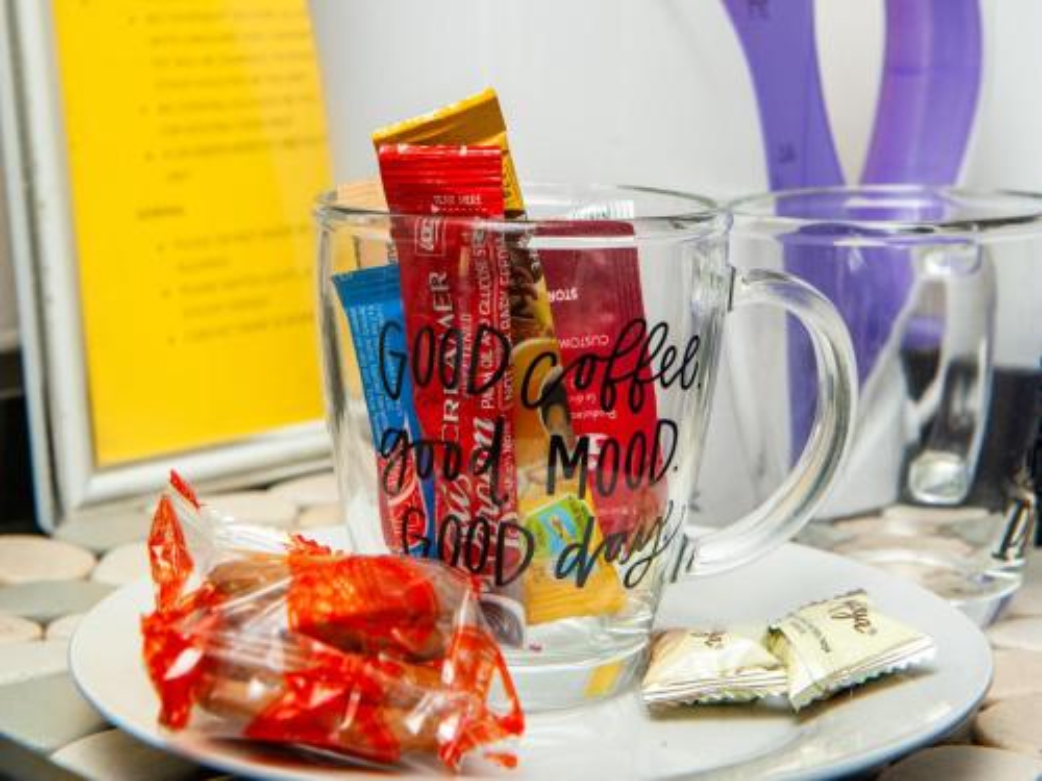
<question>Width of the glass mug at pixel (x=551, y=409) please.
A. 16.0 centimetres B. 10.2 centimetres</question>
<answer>B. 10.2 centimetres</answer>
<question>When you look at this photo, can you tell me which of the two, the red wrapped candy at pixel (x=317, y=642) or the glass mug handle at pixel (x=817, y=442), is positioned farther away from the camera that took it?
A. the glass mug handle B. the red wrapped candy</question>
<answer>A. the glass mug handle</answer>
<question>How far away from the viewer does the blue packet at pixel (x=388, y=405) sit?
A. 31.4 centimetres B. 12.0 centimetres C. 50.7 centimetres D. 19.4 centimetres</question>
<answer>C. 50.7 centimetres</answer>
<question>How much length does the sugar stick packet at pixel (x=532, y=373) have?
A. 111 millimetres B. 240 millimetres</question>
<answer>A. 111 millimetres</answer>
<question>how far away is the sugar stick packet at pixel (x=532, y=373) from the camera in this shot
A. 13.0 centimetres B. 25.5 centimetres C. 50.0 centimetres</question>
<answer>C. 50.0 centimetres</answer>
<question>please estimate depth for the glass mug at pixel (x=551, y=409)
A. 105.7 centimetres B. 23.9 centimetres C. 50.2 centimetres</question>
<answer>C. 50.2 centimetres</answer>
